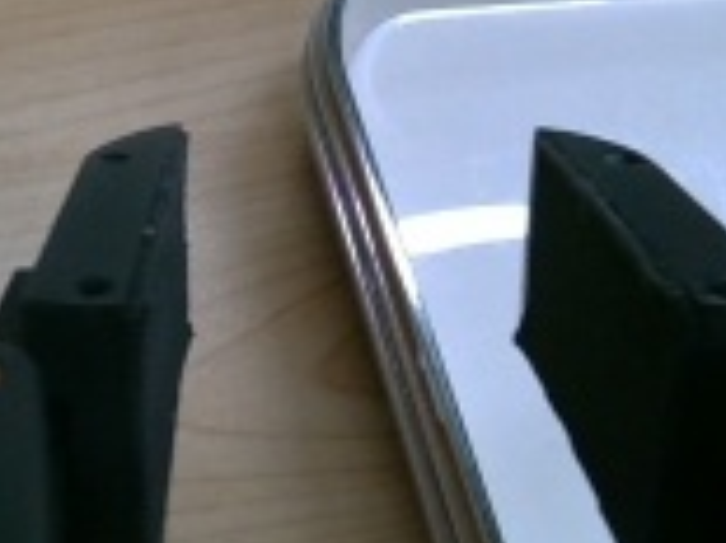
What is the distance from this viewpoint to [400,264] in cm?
14.4

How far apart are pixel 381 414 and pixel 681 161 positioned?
81 mm

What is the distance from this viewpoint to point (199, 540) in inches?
5.86

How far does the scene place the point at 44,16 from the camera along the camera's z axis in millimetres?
169

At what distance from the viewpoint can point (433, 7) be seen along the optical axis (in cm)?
19.1

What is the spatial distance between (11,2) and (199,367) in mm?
71

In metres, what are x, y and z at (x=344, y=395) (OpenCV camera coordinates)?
(-0.003, 0.019, 0.165)

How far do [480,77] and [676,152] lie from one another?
0.042m

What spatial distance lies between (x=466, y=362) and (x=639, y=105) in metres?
0.067

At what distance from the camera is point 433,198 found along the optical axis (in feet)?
0.587

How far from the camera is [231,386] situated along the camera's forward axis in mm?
159

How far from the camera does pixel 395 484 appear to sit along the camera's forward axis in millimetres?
163

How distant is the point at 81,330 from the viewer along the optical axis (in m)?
0.078

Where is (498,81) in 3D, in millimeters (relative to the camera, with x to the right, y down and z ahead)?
(25, -36, 191)

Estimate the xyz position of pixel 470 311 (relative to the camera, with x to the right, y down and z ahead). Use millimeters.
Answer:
(18, 6, 176)

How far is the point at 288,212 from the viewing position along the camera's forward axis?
0.567ft

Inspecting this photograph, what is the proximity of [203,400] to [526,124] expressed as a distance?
80mm
